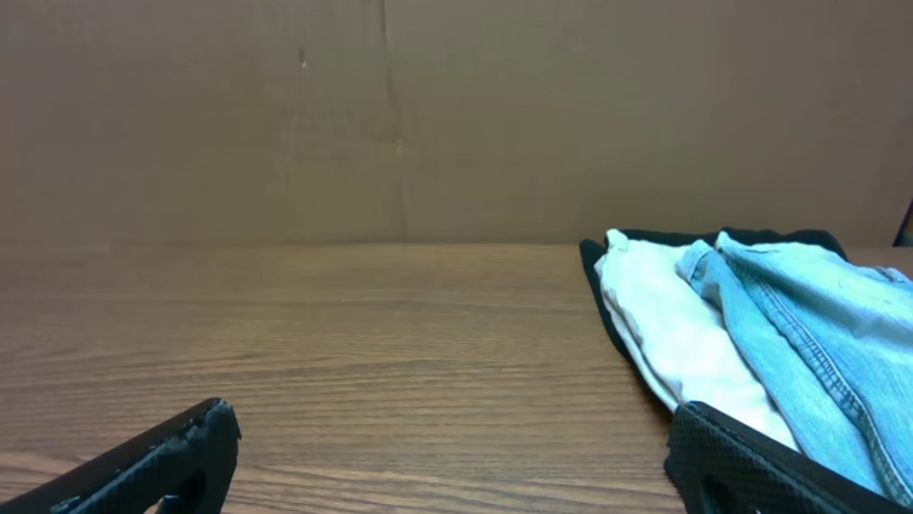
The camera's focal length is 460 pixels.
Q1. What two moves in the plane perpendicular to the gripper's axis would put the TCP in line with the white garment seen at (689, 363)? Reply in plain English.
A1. Shift 168 millimeters right and 136 millimeters down.

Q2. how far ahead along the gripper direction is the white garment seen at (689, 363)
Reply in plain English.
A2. Something like 196 millimeters.

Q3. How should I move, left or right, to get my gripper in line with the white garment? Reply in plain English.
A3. For the white garment, it's right.

